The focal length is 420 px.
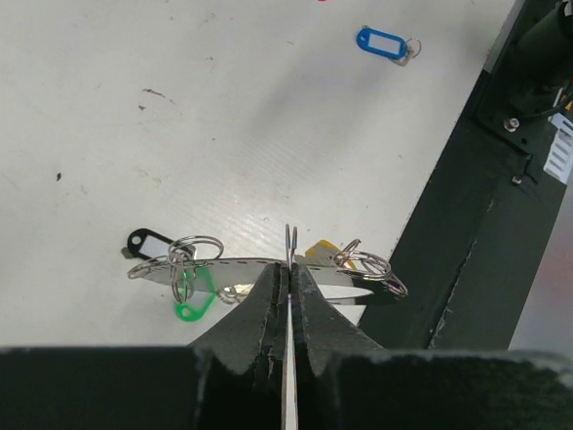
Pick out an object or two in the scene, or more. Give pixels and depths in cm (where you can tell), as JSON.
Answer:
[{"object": "blue-tagged key", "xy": [383, 43], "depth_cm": 39.3}, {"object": "hoop", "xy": [227, 268]}]

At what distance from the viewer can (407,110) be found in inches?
15.21

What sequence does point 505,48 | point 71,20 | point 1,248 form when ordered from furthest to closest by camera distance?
1. point 505,48
2. point 71,20
3. point 1,248

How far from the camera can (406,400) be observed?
31 mm

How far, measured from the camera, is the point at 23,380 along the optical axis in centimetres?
3.3

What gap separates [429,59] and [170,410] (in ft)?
1.424

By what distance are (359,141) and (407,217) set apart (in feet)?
0.256

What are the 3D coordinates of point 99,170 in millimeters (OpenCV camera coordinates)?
(-138, -33, 315)

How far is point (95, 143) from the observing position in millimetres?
319

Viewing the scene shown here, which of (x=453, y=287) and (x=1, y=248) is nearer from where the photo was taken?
(x=1, y=248)

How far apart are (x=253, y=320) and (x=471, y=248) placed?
0.324 metres

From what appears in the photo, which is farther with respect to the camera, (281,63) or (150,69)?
(281,63)

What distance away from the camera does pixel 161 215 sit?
31.7 centimetres

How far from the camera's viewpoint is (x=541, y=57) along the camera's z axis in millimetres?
385

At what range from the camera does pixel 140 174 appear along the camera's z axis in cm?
32.1

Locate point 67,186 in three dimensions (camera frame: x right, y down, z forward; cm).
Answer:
(-15.8, -2.0, 30.8)

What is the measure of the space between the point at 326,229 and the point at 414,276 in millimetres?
84

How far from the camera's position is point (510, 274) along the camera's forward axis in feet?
1.216
